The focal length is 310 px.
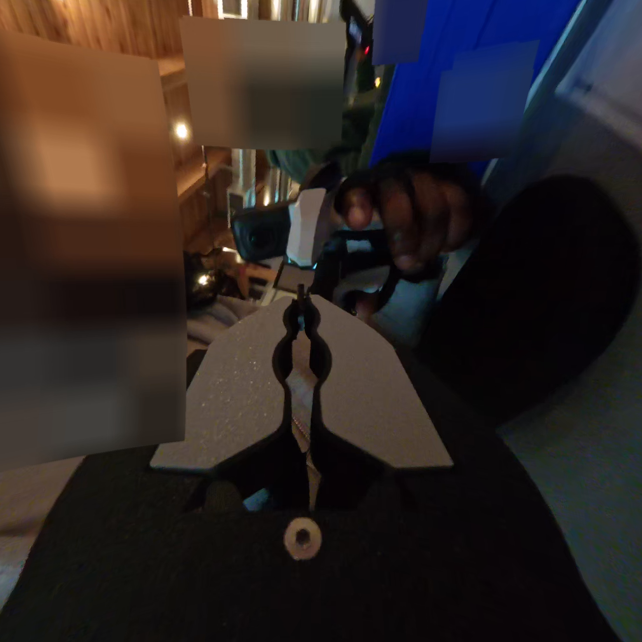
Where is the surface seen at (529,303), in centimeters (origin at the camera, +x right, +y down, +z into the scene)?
(10.4, -0.9, 16.2)

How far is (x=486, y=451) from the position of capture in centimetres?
6.8

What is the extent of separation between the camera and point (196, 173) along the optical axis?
4.381 meters

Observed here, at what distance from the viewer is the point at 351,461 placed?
6.7cm

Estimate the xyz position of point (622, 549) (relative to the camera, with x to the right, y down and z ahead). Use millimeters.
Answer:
(97, 73, 105)

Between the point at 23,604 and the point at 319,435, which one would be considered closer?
the point at 23,604

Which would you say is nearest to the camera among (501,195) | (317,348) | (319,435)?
(319,435)

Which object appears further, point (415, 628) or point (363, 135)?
point (363, 135)

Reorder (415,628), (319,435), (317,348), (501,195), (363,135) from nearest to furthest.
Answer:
(415,628), (319,435), (317,348), (501,195), (363,135)

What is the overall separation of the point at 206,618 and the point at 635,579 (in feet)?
0.430

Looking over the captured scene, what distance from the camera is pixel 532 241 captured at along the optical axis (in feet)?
0.571

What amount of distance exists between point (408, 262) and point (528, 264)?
0.071m

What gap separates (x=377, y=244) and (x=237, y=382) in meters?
0.165

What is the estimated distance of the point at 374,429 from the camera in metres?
0.072

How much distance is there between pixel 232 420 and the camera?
0.072 metres

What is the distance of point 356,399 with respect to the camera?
79 mm

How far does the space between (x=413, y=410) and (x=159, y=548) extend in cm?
5.8

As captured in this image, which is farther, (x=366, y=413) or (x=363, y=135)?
(x=363, y=135)

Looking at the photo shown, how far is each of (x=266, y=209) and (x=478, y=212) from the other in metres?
0.159

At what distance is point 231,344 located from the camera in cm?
9.5

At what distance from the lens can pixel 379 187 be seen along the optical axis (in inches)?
8.02

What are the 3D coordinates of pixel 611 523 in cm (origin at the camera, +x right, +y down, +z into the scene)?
(9.8, 6.8, 11.1)

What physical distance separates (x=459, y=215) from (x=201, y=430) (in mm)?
207
